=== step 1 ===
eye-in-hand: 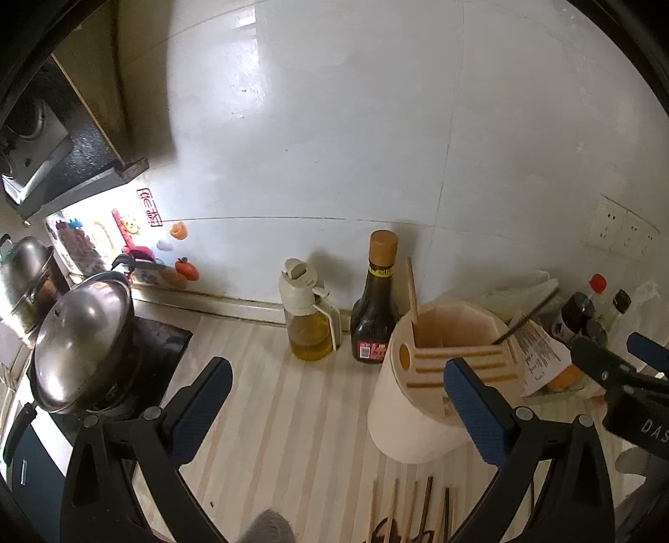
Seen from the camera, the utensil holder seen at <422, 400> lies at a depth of 18.6 cm.
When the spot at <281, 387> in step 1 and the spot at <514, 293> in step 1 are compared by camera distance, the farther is the spot at <281, 387> in step 1.
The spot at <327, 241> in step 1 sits 35.7 cm from the camera.
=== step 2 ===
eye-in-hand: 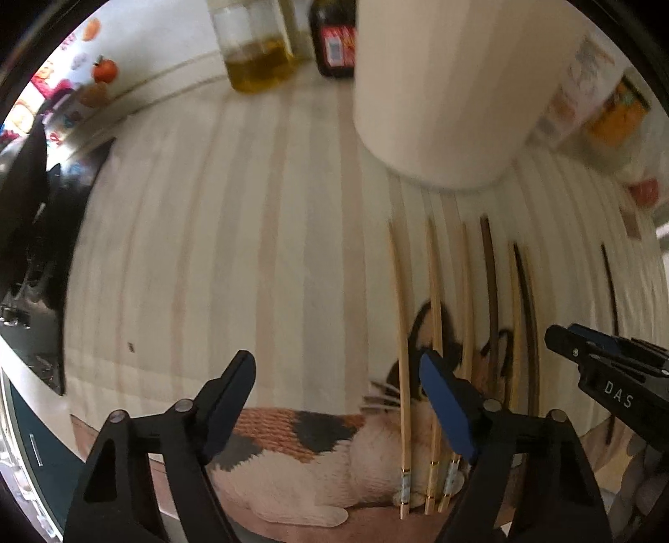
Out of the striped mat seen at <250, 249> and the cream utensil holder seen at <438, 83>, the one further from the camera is the striped mat.
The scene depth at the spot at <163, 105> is 24.6 cm.
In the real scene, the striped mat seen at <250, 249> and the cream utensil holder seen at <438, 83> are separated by 17.3 cm, point to point.
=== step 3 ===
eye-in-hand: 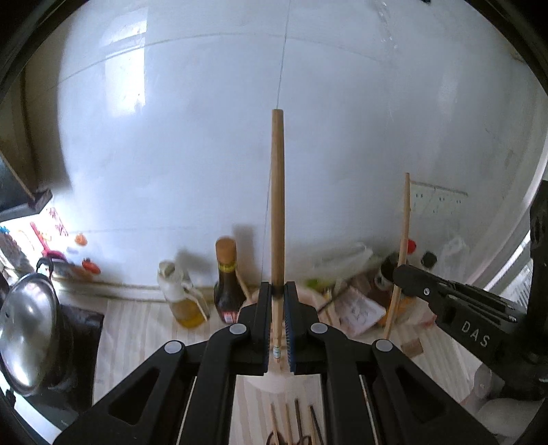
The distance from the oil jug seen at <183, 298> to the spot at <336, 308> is 30.8 cm.
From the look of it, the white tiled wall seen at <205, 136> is 24.0 cm from the camera.
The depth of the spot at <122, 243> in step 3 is 33.2 cm.
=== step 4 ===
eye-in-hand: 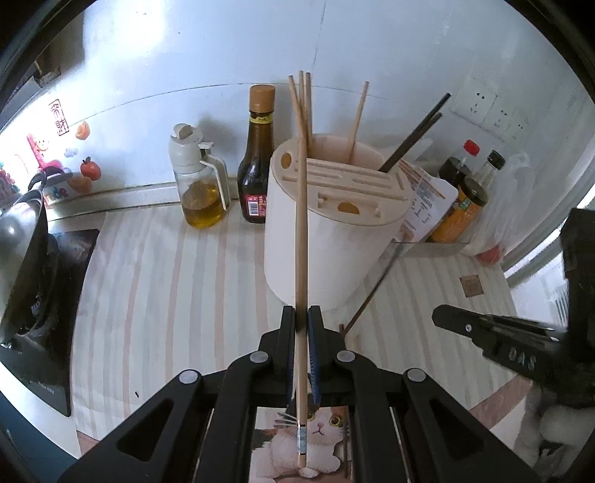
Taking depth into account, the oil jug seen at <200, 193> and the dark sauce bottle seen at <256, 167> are 10.1 cm apart.
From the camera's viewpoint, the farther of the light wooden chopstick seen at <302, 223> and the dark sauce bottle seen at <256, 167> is the dark sauce bottle.
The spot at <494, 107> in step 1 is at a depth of 18.8 cm.
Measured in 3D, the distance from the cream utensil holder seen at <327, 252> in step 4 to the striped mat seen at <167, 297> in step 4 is 26.9 cm.
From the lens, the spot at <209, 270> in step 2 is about 18.6 cm away.
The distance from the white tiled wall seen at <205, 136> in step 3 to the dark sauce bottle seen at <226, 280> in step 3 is 23.5 cm.
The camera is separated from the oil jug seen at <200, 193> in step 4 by 32.5 cm.
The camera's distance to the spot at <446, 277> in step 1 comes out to 36.6 cm.
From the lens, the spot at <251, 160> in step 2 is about 20.8 cm away.
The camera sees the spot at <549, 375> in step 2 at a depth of 15.0 cm.
